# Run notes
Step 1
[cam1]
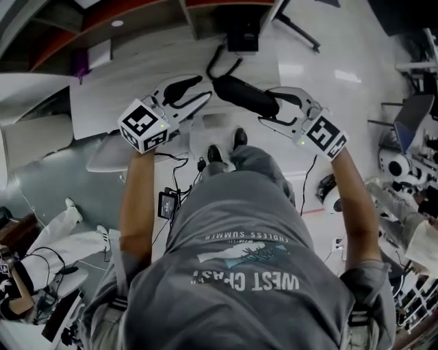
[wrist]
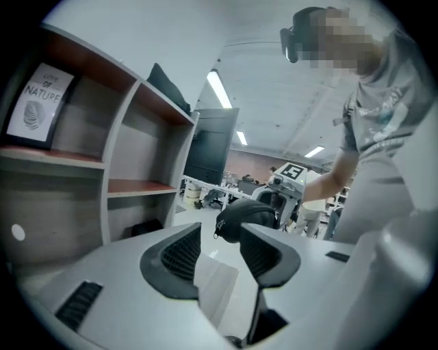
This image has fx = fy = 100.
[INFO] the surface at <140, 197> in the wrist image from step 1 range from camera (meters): 0.4
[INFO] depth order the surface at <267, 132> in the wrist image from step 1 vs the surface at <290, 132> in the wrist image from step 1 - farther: surface at <267, 132> in the wrist image from step 1
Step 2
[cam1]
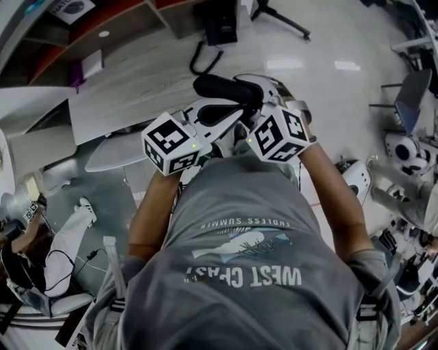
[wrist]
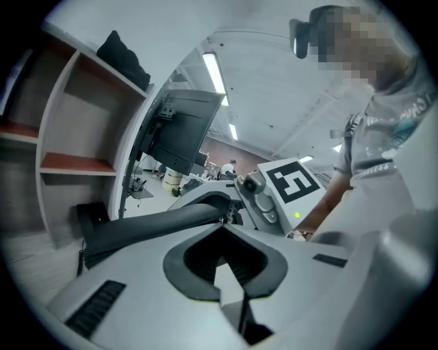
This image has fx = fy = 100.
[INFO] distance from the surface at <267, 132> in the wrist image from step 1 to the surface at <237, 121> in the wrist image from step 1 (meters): 1.1
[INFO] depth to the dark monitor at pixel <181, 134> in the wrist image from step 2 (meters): 0.7
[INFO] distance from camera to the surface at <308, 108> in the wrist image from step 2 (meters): 1.4
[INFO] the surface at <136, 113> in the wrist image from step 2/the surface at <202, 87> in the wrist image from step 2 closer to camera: surface at <136, 113> in the wrist image from step 2
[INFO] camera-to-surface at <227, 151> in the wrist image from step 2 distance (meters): 4.8
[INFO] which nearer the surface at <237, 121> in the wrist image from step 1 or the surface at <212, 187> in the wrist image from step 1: surface at <212, 187> in the wrist image from step 1
